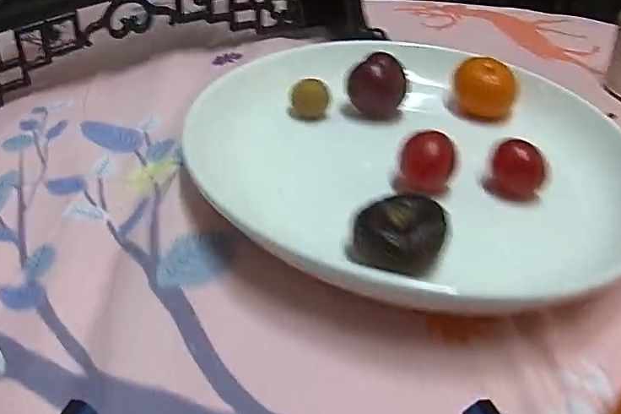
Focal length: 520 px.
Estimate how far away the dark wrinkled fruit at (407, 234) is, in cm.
21.6
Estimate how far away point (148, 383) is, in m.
0.183
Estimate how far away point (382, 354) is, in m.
0.192
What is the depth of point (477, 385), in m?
0.180
